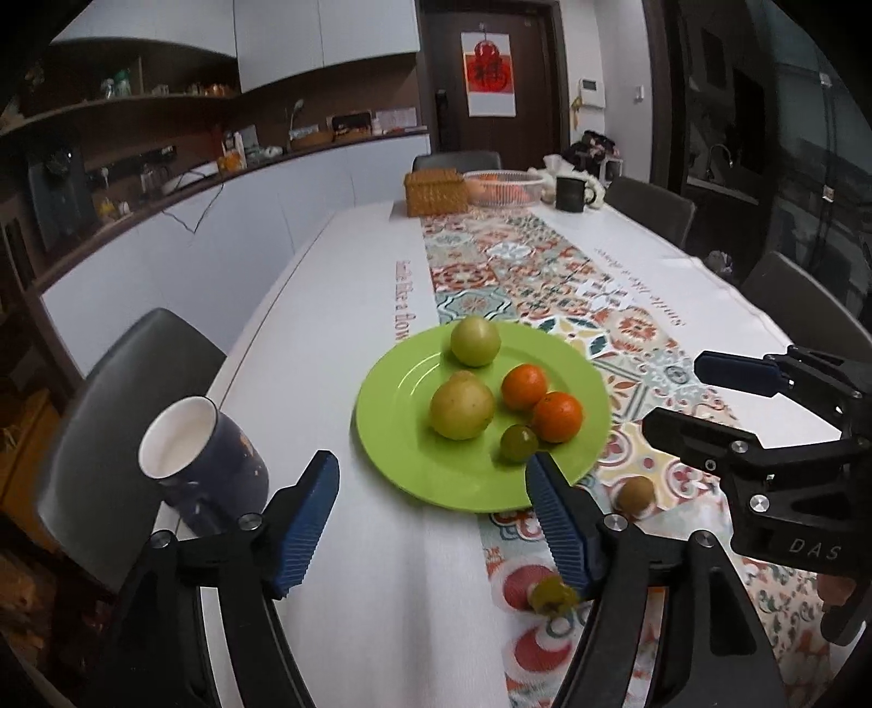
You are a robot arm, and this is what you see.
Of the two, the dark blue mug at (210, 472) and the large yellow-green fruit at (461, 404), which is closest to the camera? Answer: It looks like the dark blue mug is nearer.
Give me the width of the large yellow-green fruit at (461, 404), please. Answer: Something like 4.7 cm.
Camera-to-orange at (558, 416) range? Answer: Its depth is about 23.3 cm.
